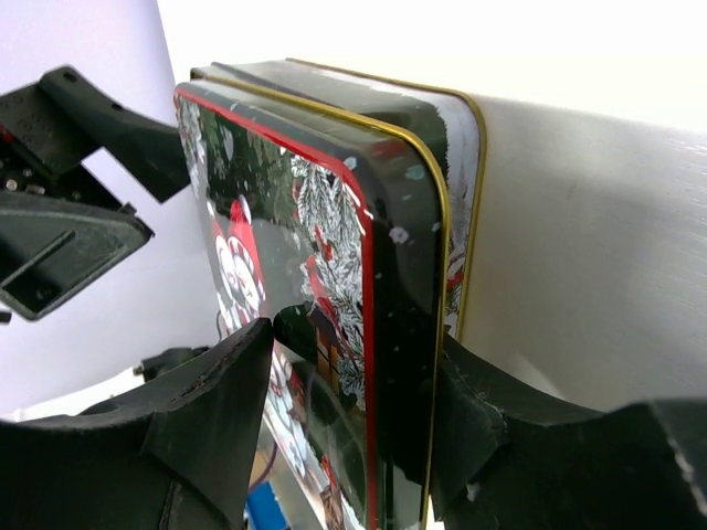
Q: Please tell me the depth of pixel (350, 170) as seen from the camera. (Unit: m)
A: approximately 0.086 m
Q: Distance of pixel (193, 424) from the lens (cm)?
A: approximately 7.7 cm
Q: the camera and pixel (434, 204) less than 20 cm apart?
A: yes
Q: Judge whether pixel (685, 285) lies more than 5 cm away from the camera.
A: yes
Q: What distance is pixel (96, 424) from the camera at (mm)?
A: approximately 59 mm
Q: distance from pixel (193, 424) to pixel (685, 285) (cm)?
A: approximately 10.0 cm
